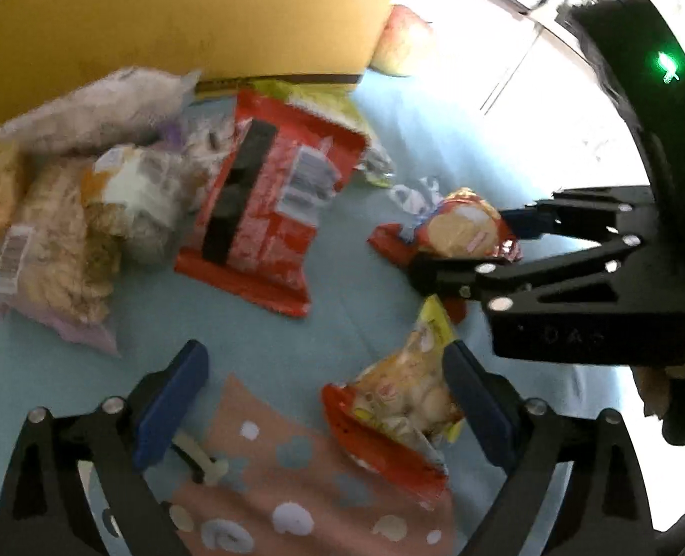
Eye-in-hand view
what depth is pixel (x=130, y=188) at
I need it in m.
Close to 0.08m.
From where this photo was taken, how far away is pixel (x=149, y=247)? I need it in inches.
I'd estimate 4in.
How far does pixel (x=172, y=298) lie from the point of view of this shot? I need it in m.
It's 0.12m away.
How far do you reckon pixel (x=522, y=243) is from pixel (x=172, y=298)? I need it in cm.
They're about 22cm apart.
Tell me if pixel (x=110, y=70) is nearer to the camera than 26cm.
Yes.
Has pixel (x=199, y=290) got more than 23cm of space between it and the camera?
No.
